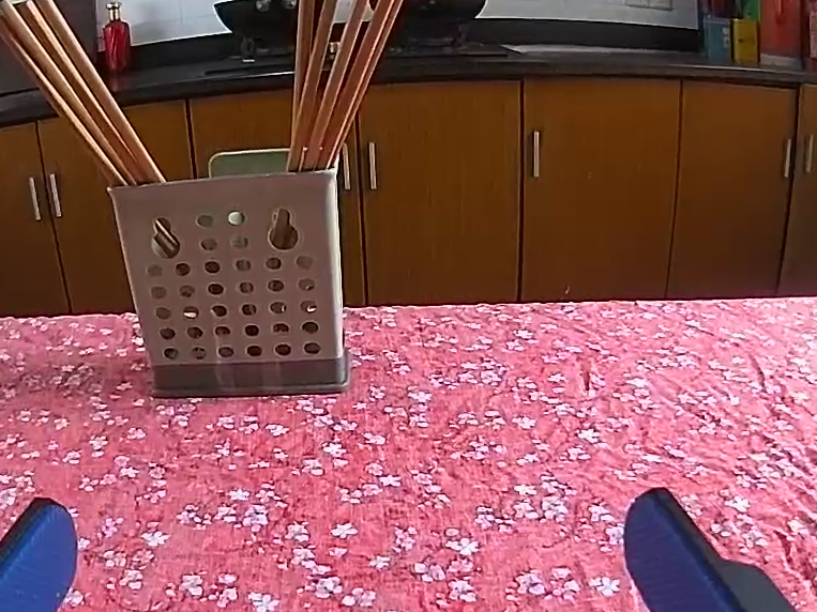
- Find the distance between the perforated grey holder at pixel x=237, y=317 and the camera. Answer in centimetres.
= 39.3
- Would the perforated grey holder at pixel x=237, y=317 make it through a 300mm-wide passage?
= Yes.
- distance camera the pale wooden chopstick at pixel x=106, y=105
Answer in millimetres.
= 318
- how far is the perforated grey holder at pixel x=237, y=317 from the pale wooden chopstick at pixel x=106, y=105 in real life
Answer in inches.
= 5.8
